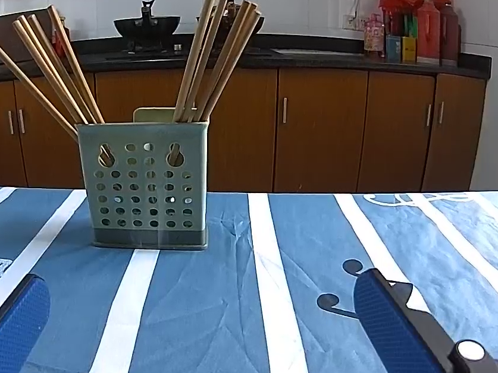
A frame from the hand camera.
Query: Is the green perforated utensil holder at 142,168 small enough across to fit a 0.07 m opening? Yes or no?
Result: no
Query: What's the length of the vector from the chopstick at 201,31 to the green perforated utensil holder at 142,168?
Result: 0.15 m or so.
